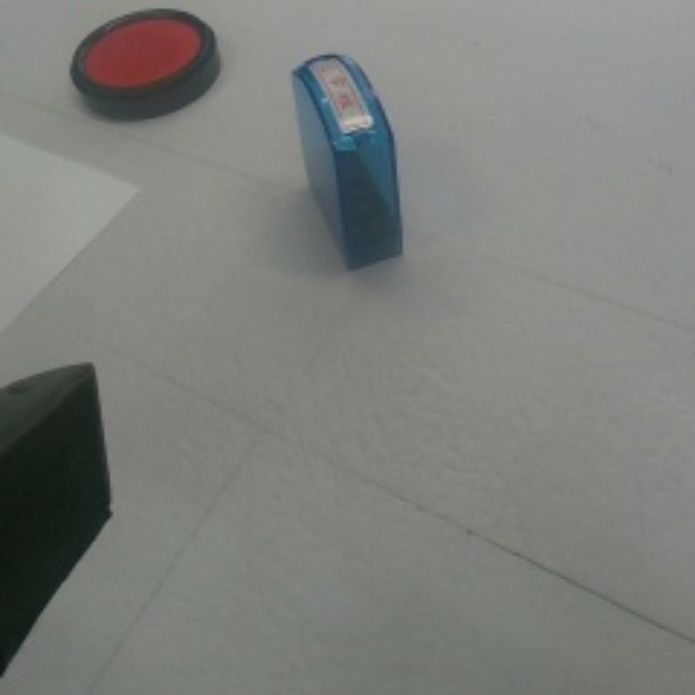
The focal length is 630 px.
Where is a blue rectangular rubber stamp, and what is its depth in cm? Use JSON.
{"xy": [343, 123], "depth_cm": 18.7}
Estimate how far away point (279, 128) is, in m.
0.27
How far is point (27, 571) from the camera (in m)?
0.07
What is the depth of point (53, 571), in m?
0.08
